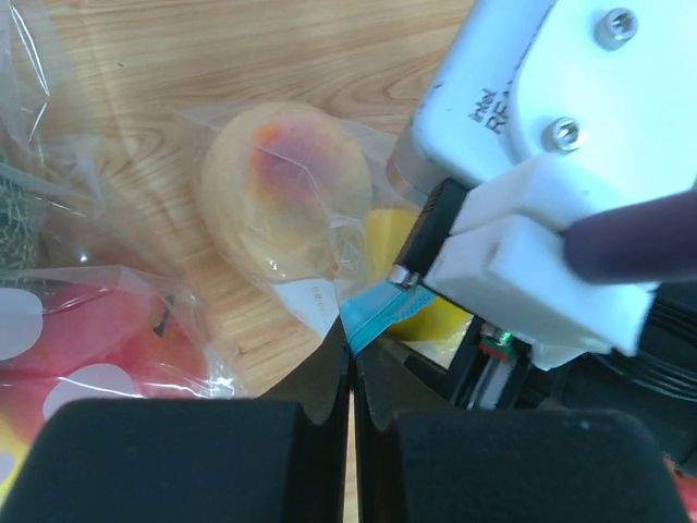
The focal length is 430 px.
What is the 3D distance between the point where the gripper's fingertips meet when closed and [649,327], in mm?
88

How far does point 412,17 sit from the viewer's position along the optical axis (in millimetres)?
241

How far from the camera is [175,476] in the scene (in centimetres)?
3.0

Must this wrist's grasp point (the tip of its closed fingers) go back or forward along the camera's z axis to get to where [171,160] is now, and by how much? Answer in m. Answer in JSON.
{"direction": "forward", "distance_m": 0.069}

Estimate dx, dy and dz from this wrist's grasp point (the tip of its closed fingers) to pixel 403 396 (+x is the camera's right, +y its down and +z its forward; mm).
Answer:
(10, 4, -70)

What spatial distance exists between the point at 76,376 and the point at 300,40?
189 millimetres

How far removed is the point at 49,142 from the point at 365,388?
0.20m

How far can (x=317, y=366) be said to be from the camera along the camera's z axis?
0.10 m

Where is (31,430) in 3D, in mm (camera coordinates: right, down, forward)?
(-105, 54, 136)

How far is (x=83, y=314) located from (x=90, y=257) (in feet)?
0.10

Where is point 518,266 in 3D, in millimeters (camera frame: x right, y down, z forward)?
(23, 0, 61)

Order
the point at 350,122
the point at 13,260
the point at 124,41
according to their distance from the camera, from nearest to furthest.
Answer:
1. the point at 13,260
2. the point at 124,41
3. the point at 350,122

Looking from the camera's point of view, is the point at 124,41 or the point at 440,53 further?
the point at 440,53

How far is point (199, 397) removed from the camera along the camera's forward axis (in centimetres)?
17.7

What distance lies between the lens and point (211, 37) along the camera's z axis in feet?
0.69

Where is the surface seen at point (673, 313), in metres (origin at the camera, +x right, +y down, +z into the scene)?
(0.083, 0.013, 0.109)

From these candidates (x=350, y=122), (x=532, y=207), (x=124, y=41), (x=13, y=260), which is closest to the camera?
(x=532, y=207)

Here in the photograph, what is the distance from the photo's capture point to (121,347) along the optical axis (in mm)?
154

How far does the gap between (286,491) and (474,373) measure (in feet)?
0.29

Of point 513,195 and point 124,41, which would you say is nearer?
point 513,195

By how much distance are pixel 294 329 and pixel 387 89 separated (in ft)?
0.50

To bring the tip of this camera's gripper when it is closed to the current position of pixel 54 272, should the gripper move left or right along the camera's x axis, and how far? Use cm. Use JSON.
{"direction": "left", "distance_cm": 10.2}

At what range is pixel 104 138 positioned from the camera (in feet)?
0.68

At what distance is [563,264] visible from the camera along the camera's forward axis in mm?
62

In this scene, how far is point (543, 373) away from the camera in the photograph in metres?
0.11

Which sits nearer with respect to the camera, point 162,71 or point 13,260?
point 13,260

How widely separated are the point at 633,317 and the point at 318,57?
215 millimetres
